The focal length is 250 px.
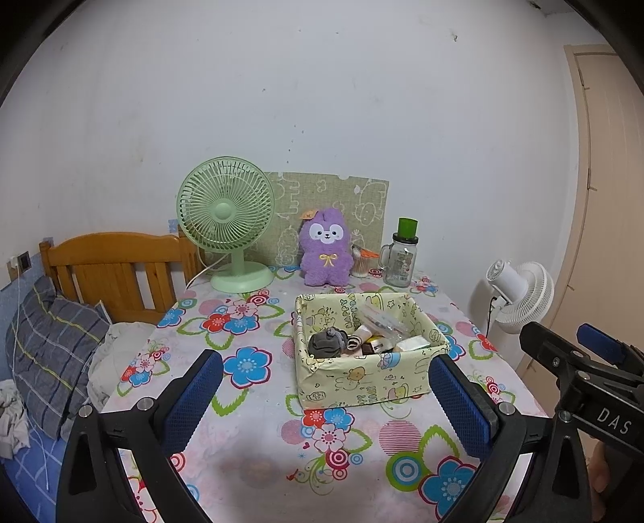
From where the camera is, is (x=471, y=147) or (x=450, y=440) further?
(x=471, y=147)

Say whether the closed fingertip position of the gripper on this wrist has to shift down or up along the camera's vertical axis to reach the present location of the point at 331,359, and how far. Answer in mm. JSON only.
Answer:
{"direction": "down", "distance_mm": 50}

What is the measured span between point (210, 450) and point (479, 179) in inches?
39.22

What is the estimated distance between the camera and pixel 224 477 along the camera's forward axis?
0.634 ft

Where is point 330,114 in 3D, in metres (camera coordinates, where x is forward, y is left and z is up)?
(0.585, -0.017, 0.469)

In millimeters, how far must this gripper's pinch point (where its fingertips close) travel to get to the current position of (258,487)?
209

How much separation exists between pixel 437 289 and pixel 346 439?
0.537 m

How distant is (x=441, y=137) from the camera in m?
0.628

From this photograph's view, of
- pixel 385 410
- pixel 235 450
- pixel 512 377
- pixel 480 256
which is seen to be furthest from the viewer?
pixel 480 256

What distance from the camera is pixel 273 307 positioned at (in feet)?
1.756

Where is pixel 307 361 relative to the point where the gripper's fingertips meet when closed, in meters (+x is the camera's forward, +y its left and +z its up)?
(0.124, 0.018, -0.051)

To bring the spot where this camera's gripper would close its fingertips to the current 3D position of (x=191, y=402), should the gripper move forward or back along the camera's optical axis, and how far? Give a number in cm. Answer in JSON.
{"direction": "back", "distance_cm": 5.5}

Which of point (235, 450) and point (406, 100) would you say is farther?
point (406, 100)

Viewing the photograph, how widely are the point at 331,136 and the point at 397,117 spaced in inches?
8.39

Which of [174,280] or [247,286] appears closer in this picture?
[247,286]

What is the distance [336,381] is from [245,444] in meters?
0.139

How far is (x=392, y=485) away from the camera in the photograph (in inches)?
7.81

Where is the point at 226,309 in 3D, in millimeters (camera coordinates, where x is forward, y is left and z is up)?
(512, 215, -62)

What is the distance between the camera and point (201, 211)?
1.491 ft

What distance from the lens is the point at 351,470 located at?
0.221 meters

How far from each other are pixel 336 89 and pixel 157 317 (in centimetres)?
96.4

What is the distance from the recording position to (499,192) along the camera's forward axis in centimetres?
71.3

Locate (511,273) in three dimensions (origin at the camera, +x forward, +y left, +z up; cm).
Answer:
(66.6, -63.4, 2.7)

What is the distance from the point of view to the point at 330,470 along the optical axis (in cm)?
21.9

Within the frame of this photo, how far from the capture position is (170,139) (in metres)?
0.550

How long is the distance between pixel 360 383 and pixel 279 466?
140mm

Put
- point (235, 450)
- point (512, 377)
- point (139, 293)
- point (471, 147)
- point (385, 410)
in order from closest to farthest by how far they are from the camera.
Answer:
point (235, 450), point (385, 410), point (512, 377), point (471, 147), point (139, 293)
